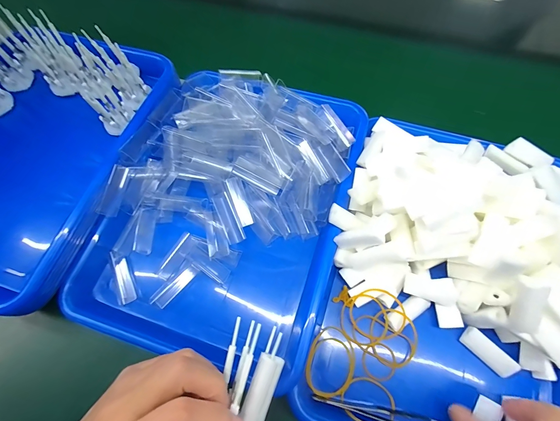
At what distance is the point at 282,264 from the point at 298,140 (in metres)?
0.14

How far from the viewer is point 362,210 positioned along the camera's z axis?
0.32m

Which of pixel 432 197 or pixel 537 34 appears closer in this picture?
pixel 432 197

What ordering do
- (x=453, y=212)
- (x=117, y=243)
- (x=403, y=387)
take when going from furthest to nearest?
(x=117, y=243) → (x=403, y=387) → (x=453, y=212)

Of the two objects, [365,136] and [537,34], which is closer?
[365,136]

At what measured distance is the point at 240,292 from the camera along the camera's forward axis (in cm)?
30.6

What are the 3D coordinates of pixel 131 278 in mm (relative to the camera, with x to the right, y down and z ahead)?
(-158, 72, 311)

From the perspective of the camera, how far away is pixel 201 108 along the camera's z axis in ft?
1.12

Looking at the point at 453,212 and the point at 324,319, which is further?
the point at 324,319

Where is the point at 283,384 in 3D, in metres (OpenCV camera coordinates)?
(0.003, 0.149, 0.249)

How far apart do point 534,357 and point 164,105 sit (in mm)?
465

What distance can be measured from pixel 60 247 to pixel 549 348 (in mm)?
441

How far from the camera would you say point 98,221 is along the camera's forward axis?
0.32m

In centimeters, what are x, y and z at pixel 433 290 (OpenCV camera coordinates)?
(14.8, 7.7, 28.0)

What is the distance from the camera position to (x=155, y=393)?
0.17 meters

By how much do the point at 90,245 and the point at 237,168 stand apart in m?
0.17

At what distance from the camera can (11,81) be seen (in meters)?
0.38

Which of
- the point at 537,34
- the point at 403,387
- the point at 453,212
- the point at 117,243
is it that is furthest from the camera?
the point at 537,34

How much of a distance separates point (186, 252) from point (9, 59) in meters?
0.34

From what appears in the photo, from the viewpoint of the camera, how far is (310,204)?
0.33 metres

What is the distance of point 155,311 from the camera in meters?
0.30

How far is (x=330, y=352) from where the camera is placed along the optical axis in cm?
28.3

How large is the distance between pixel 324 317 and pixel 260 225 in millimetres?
116
